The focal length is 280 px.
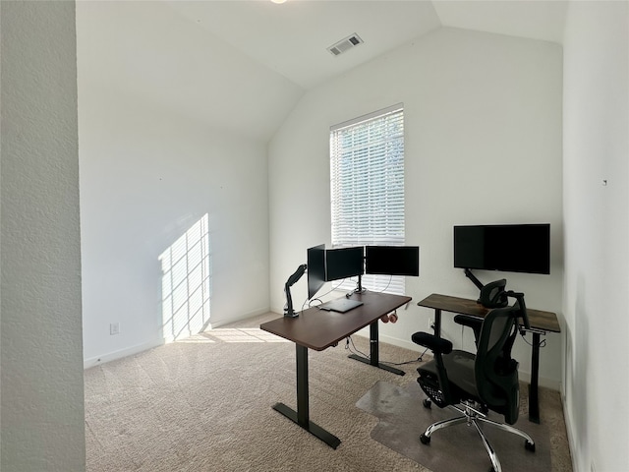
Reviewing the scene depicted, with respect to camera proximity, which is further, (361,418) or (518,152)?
(518,152)

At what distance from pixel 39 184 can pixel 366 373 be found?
9.35 ft

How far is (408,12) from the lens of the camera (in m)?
2.71

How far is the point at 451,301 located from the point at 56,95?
3013mm

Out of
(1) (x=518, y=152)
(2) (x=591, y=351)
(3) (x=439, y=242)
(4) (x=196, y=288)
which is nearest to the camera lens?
(2) (x=591, y=351)

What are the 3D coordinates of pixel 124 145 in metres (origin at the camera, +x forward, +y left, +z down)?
(3.22, 2.19, -1.05)

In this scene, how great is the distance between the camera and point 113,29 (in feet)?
8.52

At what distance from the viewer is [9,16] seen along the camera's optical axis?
0.59 meters

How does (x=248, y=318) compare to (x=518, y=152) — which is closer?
(x=518, y=152)

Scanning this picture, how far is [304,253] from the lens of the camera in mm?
4242

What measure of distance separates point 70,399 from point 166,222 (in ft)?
10.6

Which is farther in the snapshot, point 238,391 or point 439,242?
point 439,242

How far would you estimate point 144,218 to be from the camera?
339 cm

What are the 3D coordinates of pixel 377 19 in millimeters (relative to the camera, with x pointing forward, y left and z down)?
(2781, -632, -2160)

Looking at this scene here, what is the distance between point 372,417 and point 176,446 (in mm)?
1407

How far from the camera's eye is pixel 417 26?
291cm

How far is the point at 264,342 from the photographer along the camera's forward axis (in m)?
3.58

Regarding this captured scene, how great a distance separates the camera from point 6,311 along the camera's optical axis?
0.58 m

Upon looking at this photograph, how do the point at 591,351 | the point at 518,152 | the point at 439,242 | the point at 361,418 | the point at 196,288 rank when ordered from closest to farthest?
1. the point at 591,351
2. the point at 361,418
3. the point at 518,152
4. the point at 439,242
5. the point at 196,288

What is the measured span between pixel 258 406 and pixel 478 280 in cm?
231

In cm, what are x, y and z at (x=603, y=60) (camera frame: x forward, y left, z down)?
(112, -116, -70)

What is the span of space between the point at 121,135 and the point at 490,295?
13.2 ft

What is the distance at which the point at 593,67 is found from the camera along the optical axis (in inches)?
50.8
